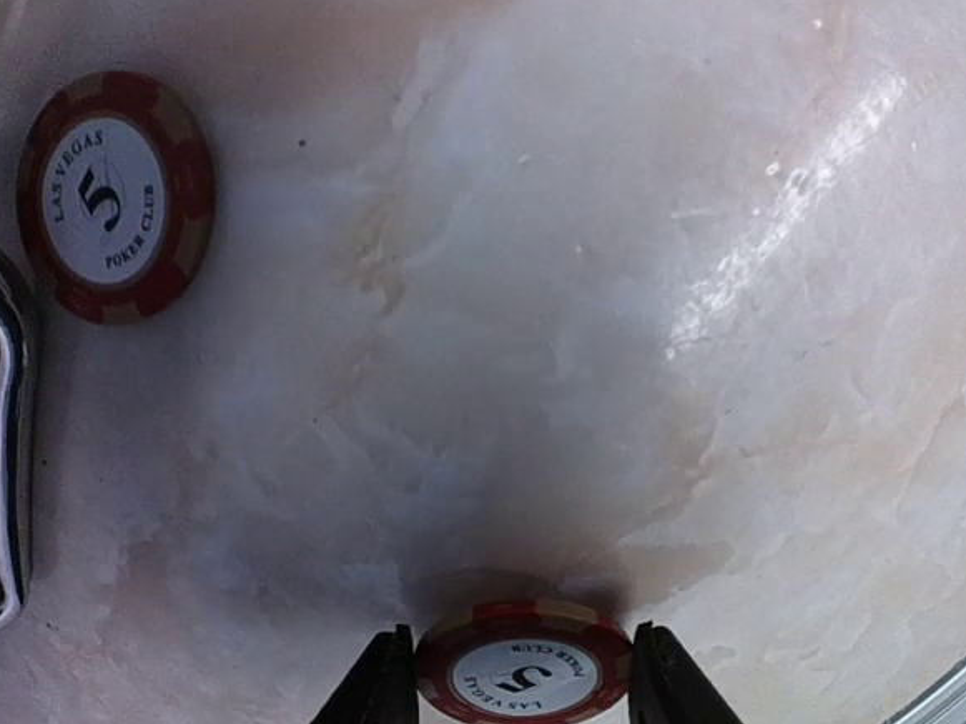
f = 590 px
Operator: In the direction the gripper is pointing, how far off is the red-and-white poker chip located at column 115, row 177, in metres?
Robot: 0.013 metres.
Operator: how do i move the hand so it points straight at the red-and-white poker chip located at column 115, row 177, left/right and up/down
A) 0.060 metres right, 0.081 metres down
B) 0.060 metres right, 0.081 metres up
C) 0.060 metres left, 0.081 metres up
D) 0.060 metres left, 0.081 metres down
Robot: C
